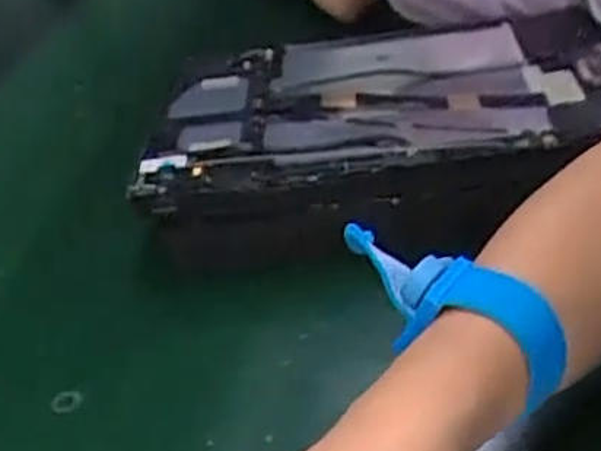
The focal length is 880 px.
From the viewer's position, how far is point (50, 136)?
0.62 metres

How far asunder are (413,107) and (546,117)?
67 millimetres

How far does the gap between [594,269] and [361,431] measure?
0.306 ft

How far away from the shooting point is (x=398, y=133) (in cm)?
42.0

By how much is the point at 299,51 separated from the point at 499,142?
148 millimetres

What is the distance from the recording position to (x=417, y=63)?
476 mm

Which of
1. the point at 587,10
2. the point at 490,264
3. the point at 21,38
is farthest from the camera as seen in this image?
the point at 21,38

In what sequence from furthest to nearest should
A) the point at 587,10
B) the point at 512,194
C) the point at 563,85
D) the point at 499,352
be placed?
the point at 587,10
the point at 563,85
the point at 512,194
the point at 499,352

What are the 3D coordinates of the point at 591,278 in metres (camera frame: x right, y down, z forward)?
(0.089, 0.016, 0.265)

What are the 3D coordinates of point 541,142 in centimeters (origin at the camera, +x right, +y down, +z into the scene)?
(10.7, -3.7, 38.8)

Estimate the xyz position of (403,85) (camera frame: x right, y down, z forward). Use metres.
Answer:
(0.054, -0.073, 0.459)

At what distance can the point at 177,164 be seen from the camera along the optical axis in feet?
1.39

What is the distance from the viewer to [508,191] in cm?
38.8

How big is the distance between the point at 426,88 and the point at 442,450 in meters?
0.28

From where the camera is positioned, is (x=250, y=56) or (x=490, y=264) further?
(x=250, y=56)

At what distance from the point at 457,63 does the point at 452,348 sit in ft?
0.87

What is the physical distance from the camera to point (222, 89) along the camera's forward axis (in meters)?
0.48

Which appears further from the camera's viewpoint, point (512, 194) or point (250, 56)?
point (250, 56)

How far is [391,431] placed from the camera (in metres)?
0.22

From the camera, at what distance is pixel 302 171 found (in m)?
0.40

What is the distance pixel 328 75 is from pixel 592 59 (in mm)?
136

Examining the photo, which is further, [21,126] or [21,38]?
[21,38]

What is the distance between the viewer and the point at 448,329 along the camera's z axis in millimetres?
250
